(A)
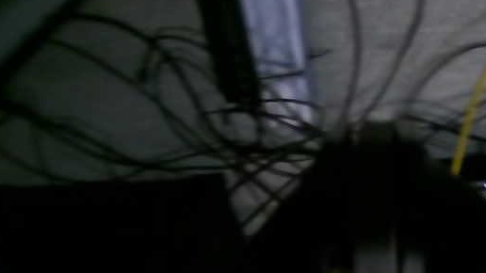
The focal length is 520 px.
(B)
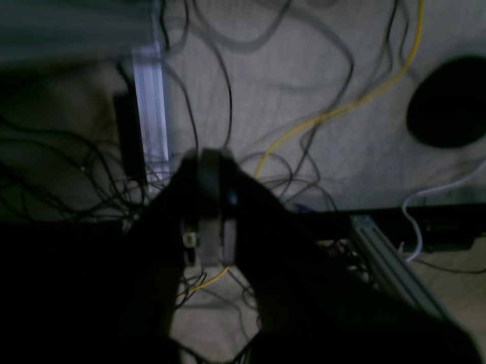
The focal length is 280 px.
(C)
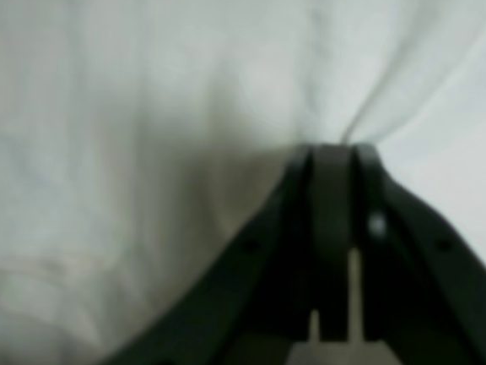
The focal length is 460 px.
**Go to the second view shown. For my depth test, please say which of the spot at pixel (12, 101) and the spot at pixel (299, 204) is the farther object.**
the spot at pixel (299, 204)

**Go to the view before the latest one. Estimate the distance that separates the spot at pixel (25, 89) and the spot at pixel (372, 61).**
74.2 centimeters

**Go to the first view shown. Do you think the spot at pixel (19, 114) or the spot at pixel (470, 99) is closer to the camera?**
the spot at pixel (470, 99)

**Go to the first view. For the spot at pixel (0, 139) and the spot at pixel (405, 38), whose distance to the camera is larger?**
the spot at pixel (0, 139)

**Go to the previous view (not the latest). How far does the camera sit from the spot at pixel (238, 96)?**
61.2 centimeters

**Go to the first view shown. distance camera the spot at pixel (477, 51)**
60.2 centimeters

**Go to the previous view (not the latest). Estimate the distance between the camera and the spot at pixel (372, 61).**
61.1 centimeters

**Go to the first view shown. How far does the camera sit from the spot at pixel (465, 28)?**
58.7 centimeters

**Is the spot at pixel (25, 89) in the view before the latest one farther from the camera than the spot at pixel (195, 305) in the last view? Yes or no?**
yes

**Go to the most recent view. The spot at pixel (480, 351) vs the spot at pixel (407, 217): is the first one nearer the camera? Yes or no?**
yes

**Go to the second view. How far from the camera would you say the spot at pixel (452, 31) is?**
60.0 centimeters

